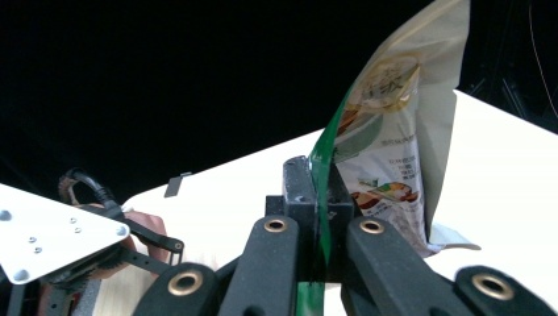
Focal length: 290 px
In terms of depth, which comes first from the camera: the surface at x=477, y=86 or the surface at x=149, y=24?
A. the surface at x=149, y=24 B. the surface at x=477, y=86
A
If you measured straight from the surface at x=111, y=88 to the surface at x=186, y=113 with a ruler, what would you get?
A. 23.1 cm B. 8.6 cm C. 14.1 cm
A
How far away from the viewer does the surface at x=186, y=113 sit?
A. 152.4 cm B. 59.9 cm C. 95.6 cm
C
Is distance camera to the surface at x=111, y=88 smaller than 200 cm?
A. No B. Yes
B
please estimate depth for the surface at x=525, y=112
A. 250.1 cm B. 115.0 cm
B
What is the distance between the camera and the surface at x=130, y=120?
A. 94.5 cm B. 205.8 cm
A
